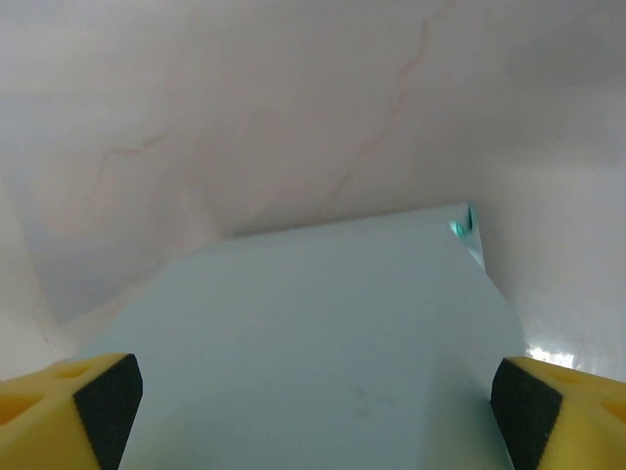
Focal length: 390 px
Q1. From the camera, how far is the point at [606, 122] (meters)?
A1. About 0.135 metres

Q2. Distance of the point at [582, 172] from camera < 0.1 metres?
A2. No

Q3. please estimate depth for the point at [45, 212]
(in meters)
A3. About 0.343 metres

